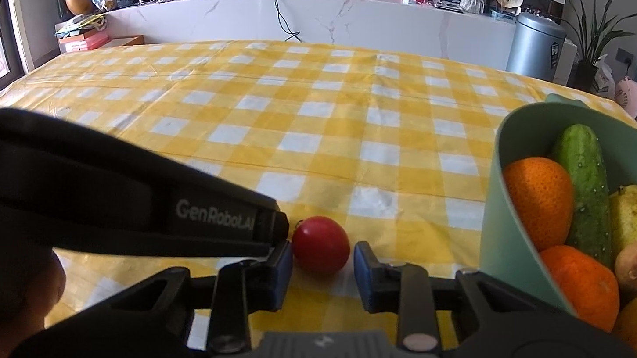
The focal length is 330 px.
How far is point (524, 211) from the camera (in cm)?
10.8
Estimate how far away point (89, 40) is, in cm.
158.1
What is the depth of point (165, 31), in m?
1.67
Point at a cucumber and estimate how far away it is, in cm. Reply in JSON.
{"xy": [586, 182], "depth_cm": 12.7}
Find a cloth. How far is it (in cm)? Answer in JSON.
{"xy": [330, 103], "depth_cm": 31.5}
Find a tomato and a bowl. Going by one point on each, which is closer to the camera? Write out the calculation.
Tomato: at (320, 245), depth ≈ 15.5 cm
Bowl: at (496, 191), depth ≈ 10.5 cm
Compare the depths: 10.5 < 15.5
Closer: bowl
